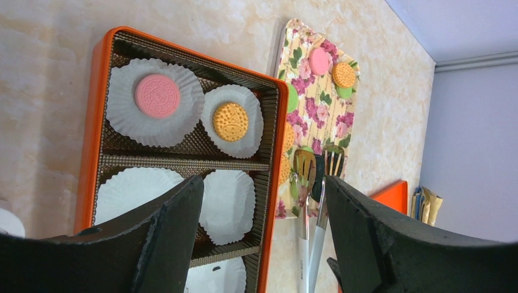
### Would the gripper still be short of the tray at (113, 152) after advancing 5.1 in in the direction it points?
no

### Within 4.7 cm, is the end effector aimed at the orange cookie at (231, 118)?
no

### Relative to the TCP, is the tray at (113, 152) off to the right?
no

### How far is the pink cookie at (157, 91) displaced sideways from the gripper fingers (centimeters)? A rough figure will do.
left by 11

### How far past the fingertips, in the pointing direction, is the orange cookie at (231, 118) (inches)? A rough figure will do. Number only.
6

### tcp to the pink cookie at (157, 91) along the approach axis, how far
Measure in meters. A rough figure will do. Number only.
0.13

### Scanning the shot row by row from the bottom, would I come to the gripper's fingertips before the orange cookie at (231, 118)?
yes

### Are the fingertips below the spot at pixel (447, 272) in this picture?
no

